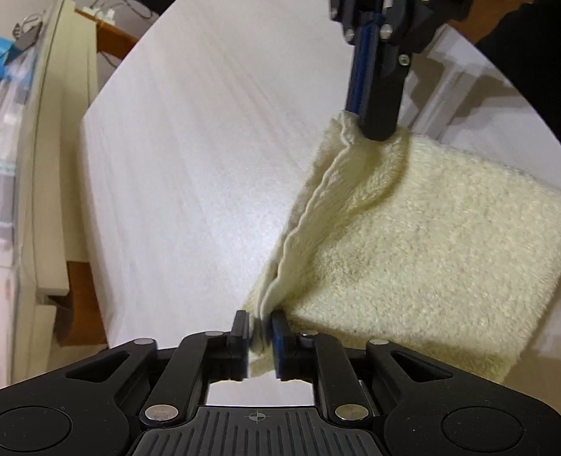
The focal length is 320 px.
From where this photo was taken, how far away is the towel at (420, 258)?
(A) 1.6 inches
(B) 3.5 inches
(C) 2.3 inches
(D) 5.2 inches
(D)
Depth to the table at (191, 129), please.
(A) 15.0 inches
(B) 9.3 inches
(C) 24.2 inches
(B)
Work out how far the table at (191, 129) is from the towel at (420, 258).
(A) 3.5 inches
(B) 7.5 inches
(B)
camera to the spot at (528, 208) distance pls
(A) 2.7 inches
(B) 4.4 inches
(B)
Which sits closer to the camera, the spot at (364, 369) or the spot at (259, 46), in this frame?
(A) the spot at (364, 369)
(B) the spot at (259, 46)
(A)
Based on this photo, what's the distance between the spot at (446, 330) and the spot at (516, 319)?
(A) 1.3 inches
(B) 2.6 inches
(C) 0.6 inches
(A)
For my depth test, please say which of the spot at (446, 330) and the spot at (101, 19) is the farther object.
(A) the spot at (446, 330)
(B) the spot at (101, 19)
(B)
Say which is more distant from the camera: the spot at (217, 51) or the spot at (516, 319).
(A) the spot at (217, 51)
(B) the spot at (516, 319)
(A)
